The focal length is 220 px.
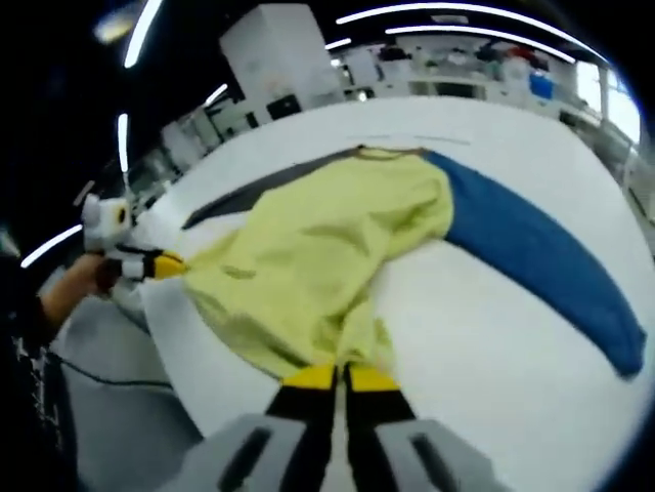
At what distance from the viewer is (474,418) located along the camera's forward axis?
3.66 inches

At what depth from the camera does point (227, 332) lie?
0.185 meters

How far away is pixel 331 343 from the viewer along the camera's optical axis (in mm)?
131

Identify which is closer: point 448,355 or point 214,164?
point 448,355

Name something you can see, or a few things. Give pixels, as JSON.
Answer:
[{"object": "blue sleeve", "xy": [542, 251]}]

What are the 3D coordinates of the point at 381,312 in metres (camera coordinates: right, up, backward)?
(0.037, -0.037, -0.168)

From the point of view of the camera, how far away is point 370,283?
7.36 inches

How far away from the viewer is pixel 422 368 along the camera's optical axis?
13.0cm

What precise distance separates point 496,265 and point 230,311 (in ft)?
0.815

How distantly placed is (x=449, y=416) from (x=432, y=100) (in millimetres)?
939

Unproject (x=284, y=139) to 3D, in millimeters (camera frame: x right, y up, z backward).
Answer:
(-186, 455, -662)

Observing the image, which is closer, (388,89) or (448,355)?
(448,355)

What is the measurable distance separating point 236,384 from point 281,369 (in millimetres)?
61

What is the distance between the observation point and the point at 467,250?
17.6cm

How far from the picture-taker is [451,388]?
113 millimetres

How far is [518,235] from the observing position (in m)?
0.161

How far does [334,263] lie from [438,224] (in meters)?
0.114
